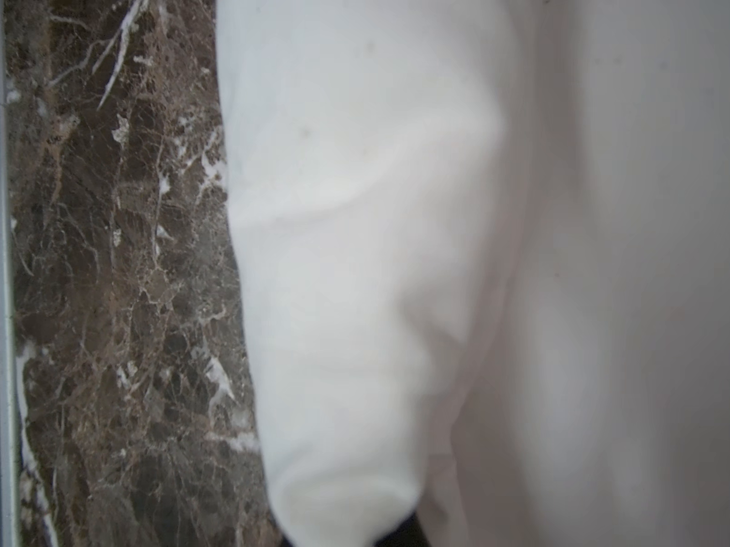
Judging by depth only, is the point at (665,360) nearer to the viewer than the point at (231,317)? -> Yes.
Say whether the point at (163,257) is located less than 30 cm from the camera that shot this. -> Yes.
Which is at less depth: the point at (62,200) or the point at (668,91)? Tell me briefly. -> The point at (668,91), by the look of it.
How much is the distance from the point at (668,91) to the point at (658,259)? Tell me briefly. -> approx 5.5 cm
